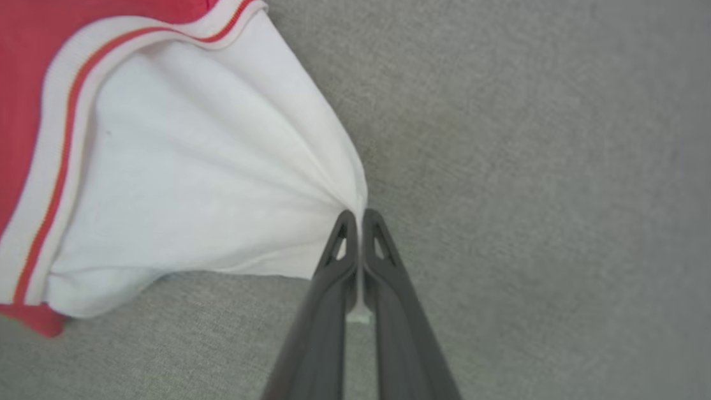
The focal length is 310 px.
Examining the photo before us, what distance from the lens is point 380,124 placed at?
5.70 inches

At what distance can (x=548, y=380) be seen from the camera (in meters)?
0.16

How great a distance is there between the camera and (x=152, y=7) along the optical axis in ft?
0.43

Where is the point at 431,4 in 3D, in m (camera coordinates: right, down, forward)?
(0.037, -0.095, 0.148)

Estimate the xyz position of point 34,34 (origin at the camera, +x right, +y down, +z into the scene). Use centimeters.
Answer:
(-14.3, -7.4, 12.9)

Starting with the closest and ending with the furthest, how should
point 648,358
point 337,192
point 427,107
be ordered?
point 337,192 < point 427,107 < point 648,358

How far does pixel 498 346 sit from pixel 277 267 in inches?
4.71

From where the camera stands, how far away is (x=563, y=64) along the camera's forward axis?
0.16 m

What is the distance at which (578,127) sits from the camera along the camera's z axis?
0.519 ft

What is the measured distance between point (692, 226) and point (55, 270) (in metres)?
0.34

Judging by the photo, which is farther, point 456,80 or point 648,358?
point 648,358

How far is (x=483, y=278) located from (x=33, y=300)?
21.1cm

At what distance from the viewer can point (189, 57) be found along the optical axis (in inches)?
5.14

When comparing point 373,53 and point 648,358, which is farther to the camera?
point 648,358

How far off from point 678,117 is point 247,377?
27.3cm

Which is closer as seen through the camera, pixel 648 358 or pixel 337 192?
pixel 337 192

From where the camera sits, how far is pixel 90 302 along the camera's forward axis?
135mm

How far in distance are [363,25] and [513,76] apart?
7.9 centimetres

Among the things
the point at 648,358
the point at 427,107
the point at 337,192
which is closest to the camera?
the point at 337,192

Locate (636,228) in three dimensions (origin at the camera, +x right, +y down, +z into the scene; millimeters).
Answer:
(155, 16, 165)

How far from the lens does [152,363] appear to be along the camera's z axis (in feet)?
0.47

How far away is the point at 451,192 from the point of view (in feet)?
0.49

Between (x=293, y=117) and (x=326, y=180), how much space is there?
0.101 feet
